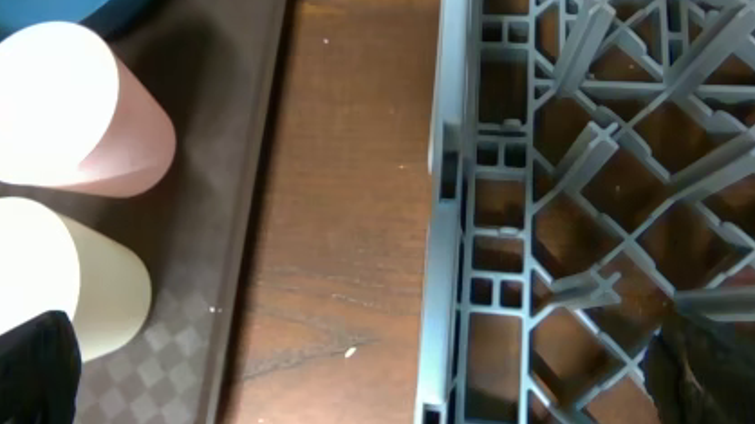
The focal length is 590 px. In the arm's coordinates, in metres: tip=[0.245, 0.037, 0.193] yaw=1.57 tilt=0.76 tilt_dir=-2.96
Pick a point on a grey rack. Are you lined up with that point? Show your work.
Grey rack: pixel (746, 29)
Going straight down, the gripper lands at: (424, 349)
Error right in the picture ≈ 0.131 m
Error up in the picture ≈ 0.117 m
Picture right, in the arm's axes = (cos(yaw), sin(yaw)) = (cos(1.57), sin(1.57)) = (0.001, 1.000)
Picture up, in the arm's axes = (-sin(yaw), cos(yaw)) = (-1.000, 0.001)
Move = error right × picture right + error up × picture up = 0.131 × (0.001, 1.000) + 0.117 × (-1.000, 0.001) = (-0.117, 0.131) m
Goal = tip + move = (0.245, 0.037) + (-0.117, 0.131) = (0.128, 0.168) m
Distance to move = √((-0.117)² + 0.131²) = 0.176 m
Lined up (within 0.02 m)? 0.176 ≥ 0.02, so no
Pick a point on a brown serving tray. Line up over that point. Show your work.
Brown serving tray: pixel (201, 47)
Going straight down, the gripper lands at: (424, 349)
Error right in the picture ≈ -0.127 m
Error up in the picture ≈ 0.168 m
Picture right, in the arm's axes = (cos(yaw), sin(yaw)) = (cos(1.57), sin(1.57)) = (0.001, 1.000)
Picture up, in the arm's axes = (-sin(yaw), cos(yaw)) = (-1.000, 0.001)
Move = error right × picture right + error up × picture up = -0.127 × (0.001, 1.000) + 0.168 × (-1.000, 0.001) = (-0.168, -0.127) m
Goal = tip + move = (0.245, 0.037) + (-0.168, -0.127) = (0.077, -0.090) m
Distance to move = √((-0.168)² + (-0.127)²) = 0.211 m
Lined up already (within 0.02 m)? 0.211 ≥ 0.02, so no
